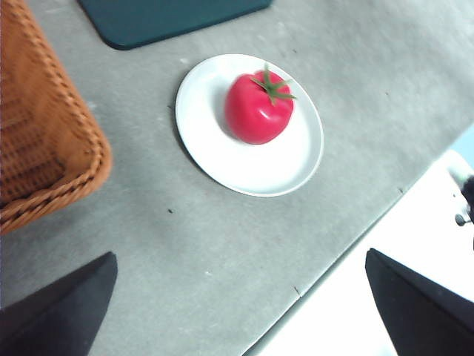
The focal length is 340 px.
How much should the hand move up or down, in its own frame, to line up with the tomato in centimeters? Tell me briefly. 2.4 centimeters up in the wrist view.
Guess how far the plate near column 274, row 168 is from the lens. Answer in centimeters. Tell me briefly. Roughly 40.5 centimeters.
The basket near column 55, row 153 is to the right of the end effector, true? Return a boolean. False
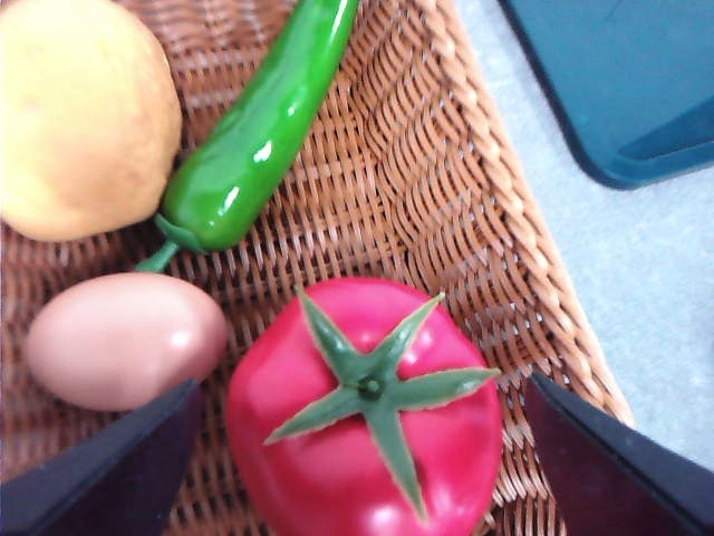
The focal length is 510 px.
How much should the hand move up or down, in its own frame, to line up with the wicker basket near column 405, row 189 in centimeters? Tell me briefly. 2.9 centimeters up in the wrist view.
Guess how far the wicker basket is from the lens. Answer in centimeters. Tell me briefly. Roughly 20.8 centimeters.
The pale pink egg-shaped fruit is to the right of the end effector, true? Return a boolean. False
